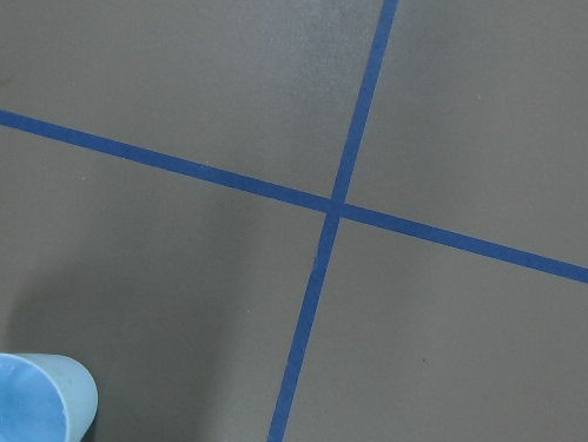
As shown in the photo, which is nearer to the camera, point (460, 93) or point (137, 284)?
point (137, 284)

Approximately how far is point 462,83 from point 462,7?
5.7 cm

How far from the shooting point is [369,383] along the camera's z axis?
36.5 cm

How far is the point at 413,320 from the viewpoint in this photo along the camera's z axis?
37.2 cm

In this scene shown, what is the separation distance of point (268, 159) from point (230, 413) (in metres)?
0.173

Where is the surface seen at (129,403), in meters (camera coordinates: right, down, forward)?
(-0.109, 0.120, 0.353)

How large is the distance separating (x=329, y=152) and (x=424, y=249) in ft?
0.310

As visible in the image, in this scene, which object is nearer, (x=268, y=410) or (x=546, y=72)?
(x=268, y=410)

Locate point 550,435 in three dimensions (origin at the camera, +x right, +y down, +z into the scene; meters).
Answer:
(0.174, 0.146, 0.369)

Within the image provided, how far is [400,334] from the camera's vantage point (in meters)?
0.371

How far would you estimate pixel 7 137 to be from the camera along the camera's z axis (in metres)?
0.369

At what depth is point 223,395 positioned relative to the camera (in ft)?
1.173

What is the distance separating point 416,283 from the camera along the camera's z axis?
376mm

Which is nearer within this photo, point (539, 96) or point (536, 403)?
point (536, 403)

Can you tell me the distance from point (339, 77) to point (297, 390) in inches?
8.65

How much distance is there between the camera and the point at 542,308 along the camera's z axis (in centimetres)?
37.9

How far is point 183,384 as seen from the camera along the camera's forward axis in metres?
0.357

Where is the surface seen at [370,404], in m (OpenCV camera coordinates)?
(0.051, 0.124, 0.364)

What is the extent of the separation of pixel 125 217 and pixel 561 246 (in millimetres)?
304

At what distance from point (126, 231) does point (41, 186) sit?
6.5cm

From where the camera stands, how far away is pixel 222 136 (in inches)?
14.93
